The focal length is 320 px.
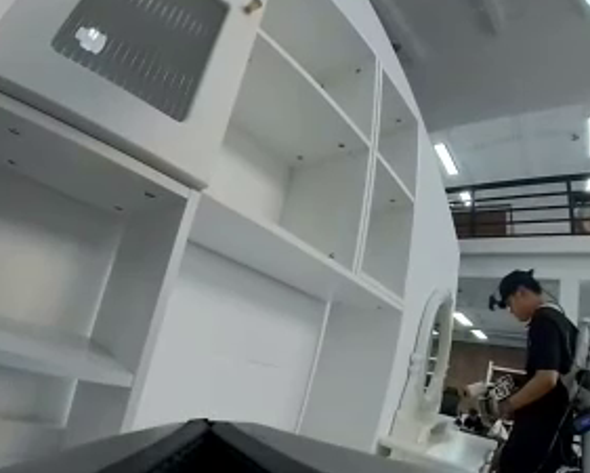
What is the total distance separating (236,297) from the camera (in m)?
0.74

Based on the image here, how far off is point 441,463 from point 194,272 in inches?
52.90

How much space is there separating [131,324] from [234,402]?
47.3cm

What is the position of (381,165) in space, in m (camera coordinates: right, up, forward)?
(0.219, 0.179, 0.816)

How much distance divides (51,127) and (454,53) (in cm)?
565.4

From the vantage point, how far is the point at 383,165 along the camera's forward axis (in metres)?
0.81

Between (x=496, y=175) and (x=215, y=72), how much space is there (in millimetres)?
5998

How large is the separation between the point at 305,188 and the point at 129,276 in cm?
53.8

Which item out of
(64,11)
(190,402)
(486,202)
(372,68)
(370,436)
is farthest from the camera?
(486,202)

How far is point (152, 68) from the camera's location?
33.4 centimetres

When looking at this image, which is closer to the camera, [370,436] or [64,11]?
[64,11]

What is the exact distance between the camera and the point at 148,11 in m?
0.33

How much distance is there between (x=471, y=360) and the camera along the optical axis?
6.62 metres

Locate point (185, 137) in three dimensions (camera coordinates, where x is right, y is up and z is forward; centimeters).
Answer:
(-12.8, 12.3, 36.2)

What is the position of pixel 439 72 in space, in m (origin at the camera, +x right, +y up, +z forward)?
(2.357, 2.564, 4.812)

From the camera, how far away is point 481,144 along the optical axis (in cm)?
517.1

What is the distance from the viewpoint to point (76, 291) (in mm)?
447

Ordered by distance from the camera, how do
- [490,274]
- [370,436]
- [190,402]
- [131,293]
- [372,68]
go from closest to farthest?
[131,293] → [190,402] → [370,436] → [372,68] → [490,274]

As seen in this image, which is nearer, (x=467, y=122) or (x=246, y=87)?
(x=246, y=87)

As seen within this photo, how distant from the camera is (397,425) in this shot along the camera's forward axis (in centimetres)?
148.4

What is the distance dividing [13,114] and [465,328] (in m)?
7.34

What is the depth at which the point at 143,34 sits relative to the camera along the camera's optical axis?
327 mm

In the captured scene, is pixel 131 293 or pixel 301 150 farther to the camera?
pixel 301 150
